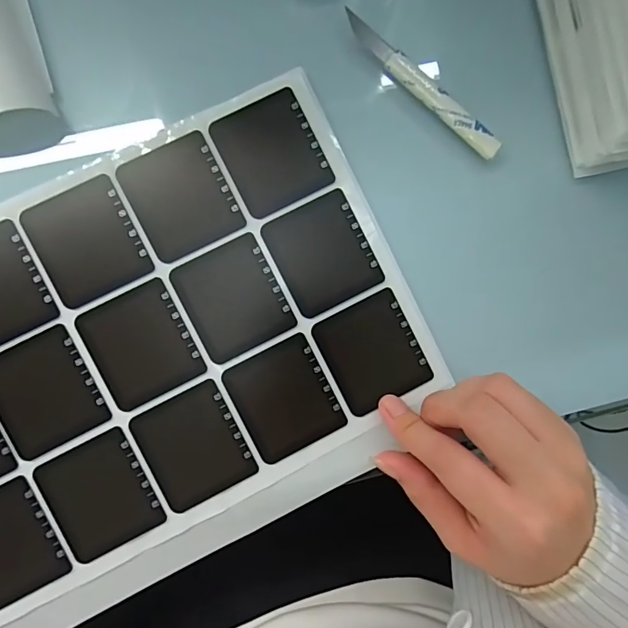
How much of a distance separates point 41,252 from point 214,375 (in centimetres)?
10.7

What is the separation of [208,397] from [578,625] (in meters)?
0.204

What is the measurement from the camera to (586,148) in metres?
0.243

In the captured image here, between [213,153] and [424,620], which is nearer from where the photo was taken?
[213,153]

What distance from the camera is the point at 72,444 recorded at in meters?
0.223

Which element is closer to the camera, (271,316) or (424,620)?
(271,316)

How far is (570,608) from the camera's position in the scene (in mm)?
200

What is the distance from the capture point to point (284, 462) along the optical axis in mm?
234

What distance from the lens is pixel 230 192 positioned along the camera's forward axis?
23.6 cm

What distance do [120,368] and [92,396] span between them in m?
0.019

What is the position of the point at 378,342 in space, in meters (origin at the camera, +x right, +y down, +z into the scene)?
(0.035, 0.016, 0.241)

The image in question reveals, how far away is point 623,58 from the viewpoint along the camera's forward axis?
8.28 inches

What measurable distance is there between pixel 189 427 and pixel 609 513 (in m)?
0.209

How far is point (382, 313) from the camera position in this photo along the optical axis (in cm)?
24.1

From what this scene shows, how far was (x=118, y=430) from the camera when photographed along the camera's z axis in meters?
0.225

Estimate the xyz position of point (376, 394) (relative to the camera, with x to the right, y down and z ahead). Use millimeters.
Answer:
(33, 43, 239)

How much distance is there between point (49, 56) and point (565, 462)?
31.5 cm

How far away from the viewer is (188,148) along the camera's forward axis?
234mm

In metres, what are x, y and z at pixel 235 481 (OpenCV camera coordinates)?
(-0.041, 0.088, 0.231)

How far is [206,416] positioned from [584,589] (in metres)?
0.192

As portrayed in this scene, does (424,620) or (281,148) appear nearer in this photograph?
(281,148)
